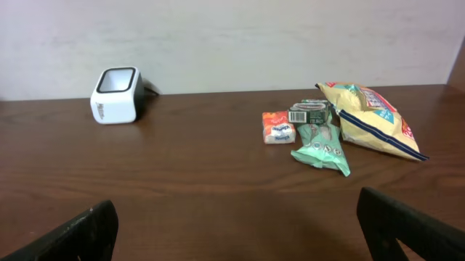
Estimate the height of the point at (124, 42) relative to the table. 13.8 centimetres
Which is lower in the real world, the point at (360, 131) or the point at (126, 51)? The point at (360, 131)
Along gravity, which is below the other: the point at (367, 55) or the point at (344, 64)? The point at (344, 64)
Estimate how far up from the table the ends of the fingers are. 16.5 centimetres
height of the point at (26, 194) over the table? 0.0 centimetres
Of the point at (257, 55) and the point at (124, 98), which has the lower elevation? The point at (124, 98)
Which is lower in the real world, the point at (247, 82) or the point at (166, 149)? The point at (166, 149)
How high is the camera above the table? 24.5 centimetres
